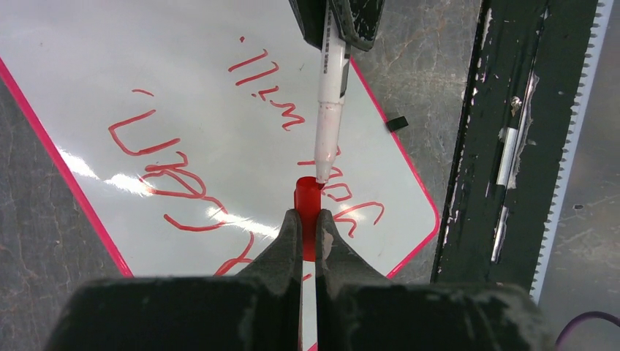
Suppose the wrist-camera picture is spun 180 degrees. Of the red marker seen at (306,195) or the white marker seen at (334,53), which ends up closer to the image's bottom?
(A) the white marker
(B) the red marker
(A)

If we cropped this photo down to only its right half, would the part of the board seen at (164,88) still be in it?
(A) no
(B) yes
(A)

